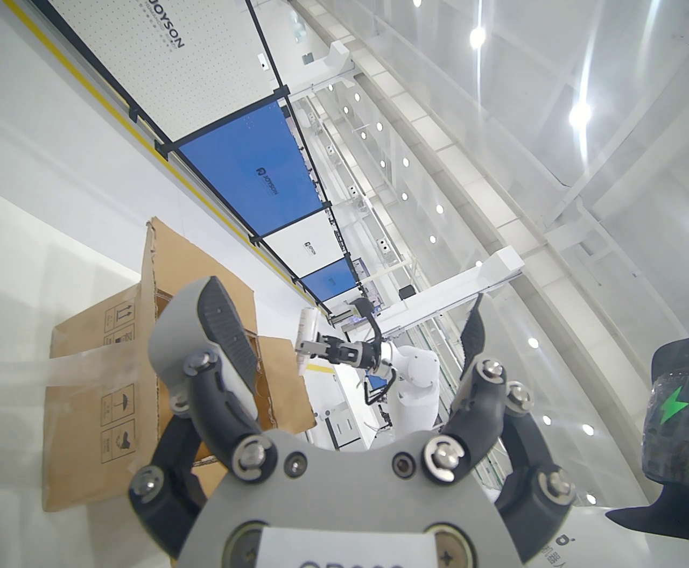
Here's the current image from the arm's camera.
[INFO] depth at the spot at pixel column 424, row 378: 52 centimeters.
[INFO] the spot at pixel column 564, row 283 camera range: 473 centimeters.
[INFO] camera distance difference the spot at pixel column 612, row 342 vs the spot at pixel column 89, row 77: 282 centimeters.
